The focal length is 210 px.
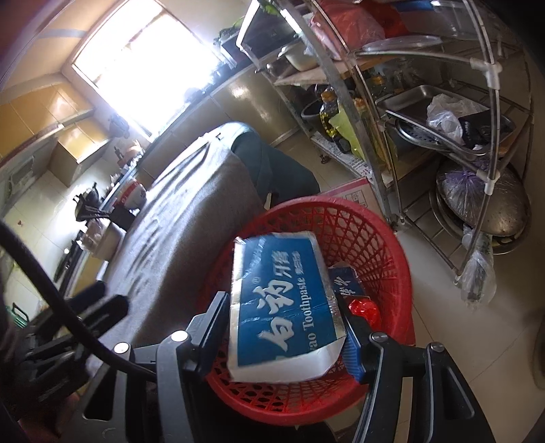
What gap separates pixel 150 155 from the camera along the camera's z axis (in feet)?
4.86

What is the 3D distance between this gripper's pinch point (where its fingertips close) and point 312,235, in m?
0.04

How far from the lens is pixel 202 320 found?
0.296 ft

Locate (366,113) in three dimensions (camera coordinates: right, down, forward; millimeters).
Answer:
(229, -321, 426)

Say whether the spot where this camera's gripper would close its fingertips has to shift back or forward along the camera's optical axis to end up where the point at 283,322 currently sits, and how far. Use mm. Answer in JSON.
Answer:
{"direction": "back", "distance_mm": 37}

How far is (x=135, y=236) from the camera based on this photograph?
49.3 cm

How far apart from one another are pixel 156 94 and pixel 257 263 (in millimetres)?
2433

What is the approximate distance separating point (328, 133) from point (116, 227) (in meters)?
0.96

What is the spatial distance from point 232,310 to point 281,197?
317mm

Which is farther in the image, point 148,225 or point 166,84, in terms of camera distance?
point 166,84

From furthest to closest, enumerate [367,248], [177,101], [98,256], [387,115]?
[177,101] → [98,256] → [387,115] → [367,248]

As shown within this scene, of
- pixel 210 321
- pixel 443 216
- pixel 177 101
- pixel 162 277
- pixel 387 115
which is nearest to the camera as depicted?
pixel 210 321

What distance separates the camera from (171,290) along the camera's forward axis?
0.23m

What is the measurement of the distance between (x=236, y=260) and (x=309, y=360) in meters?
0.07

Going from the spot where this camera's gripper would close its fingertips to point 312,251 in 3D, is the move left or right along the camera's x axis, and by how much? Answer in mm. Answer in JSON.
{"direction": "right", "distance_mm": 21}

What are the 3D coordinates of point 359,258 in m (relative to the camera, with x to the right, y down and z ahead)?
(0.104, 0.022, 0.245)

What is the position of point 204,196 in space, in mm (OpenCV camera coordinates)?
(-102, -62, 281)

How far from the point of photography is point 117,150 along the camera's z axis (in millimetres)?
1646

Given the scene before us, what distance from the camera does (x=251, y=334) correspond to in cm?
9.0

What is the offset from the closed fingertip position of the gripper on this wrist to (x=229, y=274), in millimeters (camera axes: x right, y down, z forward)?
(-64, 10, 147)

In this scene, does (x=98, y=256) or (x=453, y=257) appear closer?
(x=453, y=257)

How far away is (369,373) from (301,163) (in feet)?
4.59

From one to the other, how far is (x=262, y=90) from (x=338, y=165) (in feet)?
2.92

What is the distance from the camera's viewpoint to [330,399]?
11.8 centimetres

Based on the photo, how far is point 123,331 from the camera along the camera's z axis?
0.24 m

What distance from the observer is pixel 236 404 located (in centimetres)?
14.4

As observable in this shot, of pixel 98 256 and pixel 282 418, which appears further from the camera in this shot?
pixel 98 256
